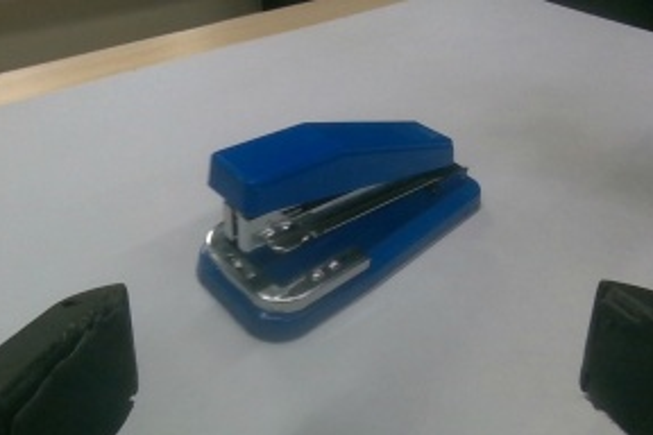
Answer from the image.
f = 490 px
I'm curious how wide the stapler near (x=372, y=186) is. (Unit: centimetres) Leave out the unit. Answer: 6.9
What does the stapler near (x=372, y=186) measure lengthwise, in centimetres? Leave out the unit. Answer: 11.5
